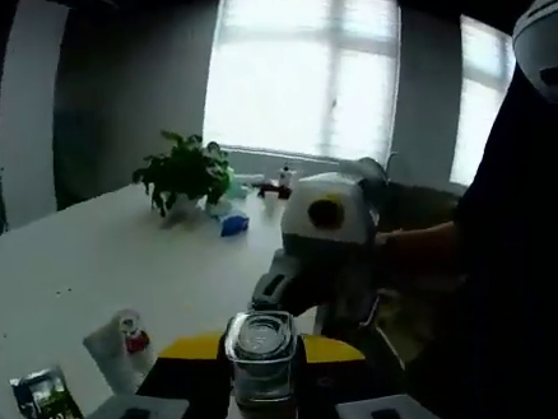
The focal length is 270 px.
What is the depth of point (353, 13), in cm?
192.7
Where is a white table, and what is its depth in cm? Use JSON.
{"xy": [41, 291], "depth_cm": 50.6}
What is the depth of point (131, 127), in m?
2.697
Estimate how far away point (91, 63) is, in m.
2.583
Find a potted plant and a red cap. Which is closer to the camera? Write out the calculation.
Potted plant: pixel (184, 172), depth: about 101.2 cm
Red cap: pixel (140, 341), depth: about 30.8 cm
Comparison: 30.8 < 101.2
Closer to the camera: red cap
